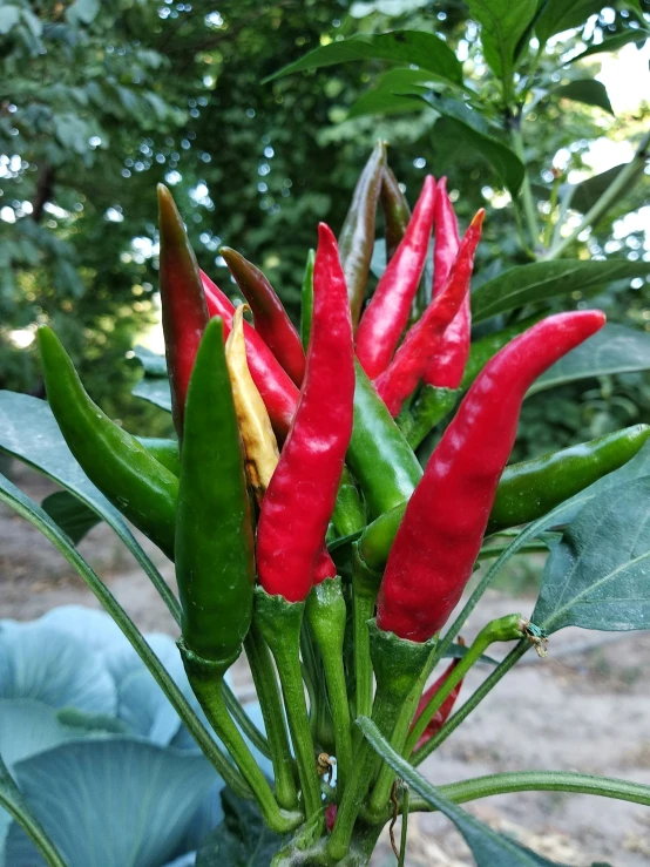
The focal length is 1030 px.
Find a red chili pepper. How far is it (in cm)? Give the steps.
Location: (310, 441)
Edges: (285, 596), (327, 227)
Apparent size = sqrt((327 - 285)^2 + (596 - 227)^2) = 371 px
True size: about 6.9 cm
Distance from the camera = focal length * true size / apparent size = 1030 * 6.9 / 371 = 19.2 cm
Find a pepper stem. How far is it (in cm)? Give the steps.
Location: (292, 688)
Edges: (273, 596), (316, 814)
Apparent size = sqrt((316 - 273)^2 + (814 - 596)^2) = 222 px
True size: about 4.3 cm
Distance from the camera = focal length * true size / apparent size = 1030 * 4.3 / 222 = 20.0 cm
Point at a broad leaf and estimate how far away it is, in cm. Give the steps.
Location: (383, 49)
Edges: (263, 82), (453, 54)
Apparent size = sqrt((453 - 263)^2 + (82 - 54)^2) = 192 px
True size: about 5.3 cm
Distance from the camera = focal length * true size / apparent size = 1030 * 5.3 / 192 = 28.4 cm
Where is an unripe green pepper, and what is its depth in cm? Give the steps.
Location: (214, 514)
Edges: (210, 320), (224, 669)
Apparent size = sqrt((224 - 210)^2 + (669 - 320)^2) = 349 px
True size: about 6.0 cm
Distance from the camera = focal length * true size / apparent size = 1030 * 6.0 / 349 = 17.7 cm
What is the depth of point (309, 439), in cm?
19.1
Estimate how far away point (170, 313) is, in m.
0.197
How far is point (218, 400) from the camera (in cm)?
17.0
